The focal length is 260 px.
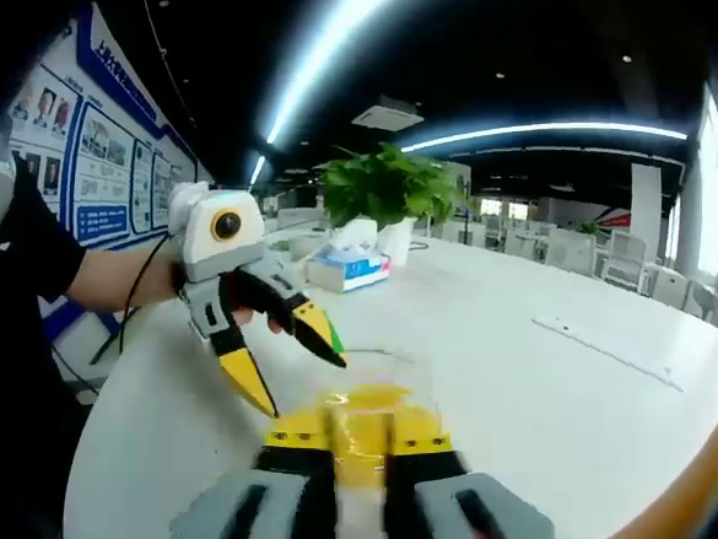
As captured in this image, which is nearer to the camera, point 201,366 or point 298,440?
point 298,440

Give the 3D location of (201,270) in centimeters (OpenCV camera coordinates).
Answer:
(-11.7, -0.1, 16.9)

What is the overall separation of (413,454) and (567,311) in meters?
0.42

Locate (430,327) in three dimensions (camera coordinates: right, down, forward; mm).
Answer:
(104, 84, 364)

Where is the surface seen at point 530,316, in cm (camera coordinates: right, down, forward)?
(27.0, 7.0, 34.0)

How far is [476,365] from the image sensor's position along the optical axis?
24.4 centimetres

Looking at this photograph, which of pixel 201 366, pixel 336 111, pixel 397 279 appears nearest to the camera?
pixel 201 366

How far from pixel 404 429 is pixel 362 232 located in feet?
1.74

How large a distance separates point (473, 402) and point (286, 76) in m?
3.35

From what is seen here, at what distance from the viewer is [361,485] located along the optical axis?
113 mm

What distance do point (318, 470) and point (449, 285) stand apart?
0.57 metres

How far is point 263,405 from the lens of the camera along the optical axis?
157 mm

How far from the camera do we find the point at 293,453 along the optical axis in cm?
6.6

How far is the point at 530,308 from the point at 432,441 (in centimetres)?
39.9

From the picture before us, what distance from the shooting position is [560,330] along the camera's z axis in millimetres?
270

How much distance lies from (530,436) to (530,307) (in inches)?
12.08

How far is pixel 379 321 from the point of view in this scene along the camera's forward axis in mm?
409

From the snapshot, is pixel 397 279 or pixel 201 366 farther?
pixel 397 279

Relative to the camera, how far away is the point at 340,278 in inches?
21.19

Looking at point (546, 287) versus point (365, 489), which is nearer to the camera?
point (365, 489)

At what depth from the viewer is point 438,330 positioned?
347 millimetres

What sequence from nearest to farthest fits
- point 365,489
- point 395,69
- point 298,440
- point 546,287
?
point 298,440 < point 365,489 < point 546,287 < point 395,69

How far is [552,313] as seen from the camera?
1.086ft
